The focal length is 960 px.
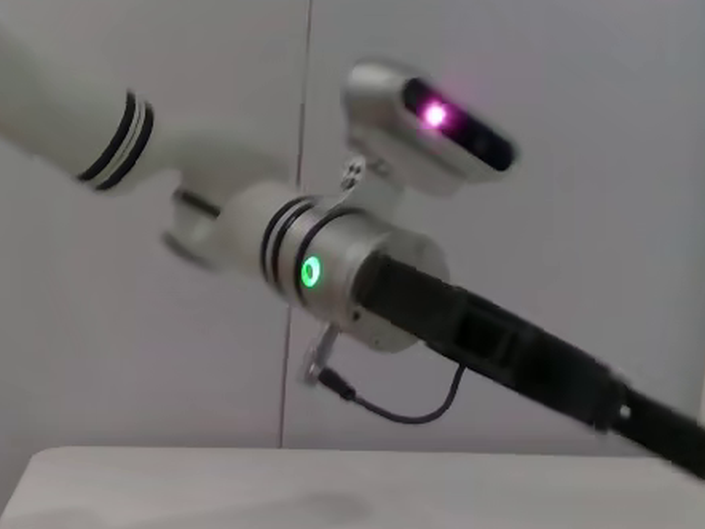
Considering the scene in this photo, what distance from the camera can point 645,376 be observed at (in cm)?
84.2

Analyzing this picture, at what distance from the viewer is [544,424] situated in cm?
83.7

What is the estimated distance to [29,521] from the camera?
0.640 metres

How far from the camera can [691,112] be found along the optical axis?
80.4cm

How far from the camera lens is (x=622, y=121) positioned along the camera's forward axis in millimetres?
795

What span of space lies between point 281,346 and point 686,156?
37.3 centimetres

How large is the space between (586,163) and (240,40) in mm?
299

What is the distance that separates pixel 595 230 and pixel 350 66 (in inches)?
9.79

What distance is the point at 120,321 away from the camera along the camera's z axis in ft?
2.488

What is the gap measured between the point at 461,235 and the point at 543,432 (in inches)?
7.51

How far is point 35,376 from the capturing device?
0.756 m

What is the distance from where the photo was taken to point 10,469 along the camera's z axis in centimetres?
76.7

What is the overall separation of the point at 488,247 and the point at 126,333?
30.0 centimetres

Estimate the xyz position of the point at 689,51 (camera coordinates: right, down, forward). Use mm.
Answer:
(277, -175, 793)

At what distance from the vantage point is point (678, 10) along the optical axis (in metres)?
0.785

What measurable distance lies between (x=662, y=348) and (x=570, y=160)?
18.7cm

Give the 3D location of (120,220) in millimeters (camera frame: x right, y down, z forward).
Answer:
(-179, -34, 743)

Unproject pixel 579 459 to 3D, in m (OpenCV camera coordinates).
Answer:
(0.196, 0.168, 0.843)
